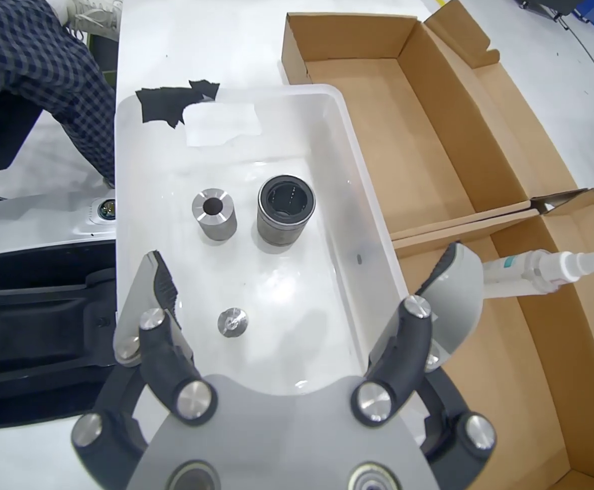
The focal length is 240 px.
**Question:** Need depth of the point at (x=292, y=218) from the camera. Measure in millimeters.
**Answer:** Approximately 207 mm.

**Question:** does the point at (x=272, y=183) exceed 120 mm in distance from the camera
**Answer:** yes

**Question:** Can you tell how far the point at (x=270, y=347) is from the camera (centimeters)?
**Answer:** I'd estimate 24.5 cm.

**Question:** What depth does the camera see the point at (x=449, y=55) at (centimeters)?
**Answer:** 34.1 cm or so.

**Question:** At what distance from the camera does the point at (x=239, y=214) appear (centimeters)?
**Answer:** 27.6 cm.

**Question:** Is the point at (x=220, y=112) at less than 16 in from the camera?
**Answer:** yes

